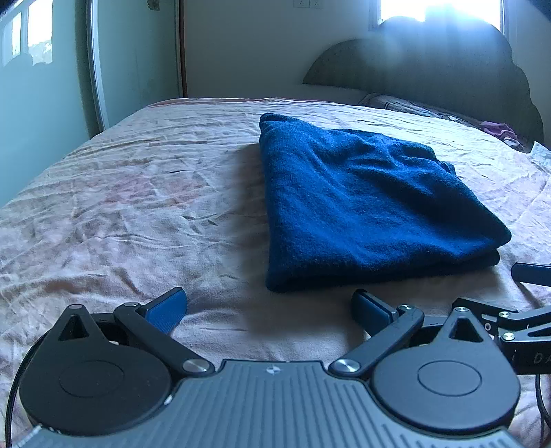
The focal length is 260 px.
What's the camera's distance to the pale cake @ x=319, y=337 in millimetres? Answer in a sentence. I don't see a pale cake.
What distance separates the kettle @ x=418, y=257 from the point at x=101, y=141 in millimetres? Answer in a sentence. This photo doesn't show any kettle.
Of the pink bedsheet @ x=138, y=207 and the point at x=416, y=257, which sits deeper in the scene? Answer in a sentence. The pink bedsheet @ x=138, y=207 lies farther out.
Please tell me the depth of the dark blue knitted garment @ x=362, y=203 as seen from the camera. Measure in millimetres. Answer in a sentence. I'd estimate 192 mm.
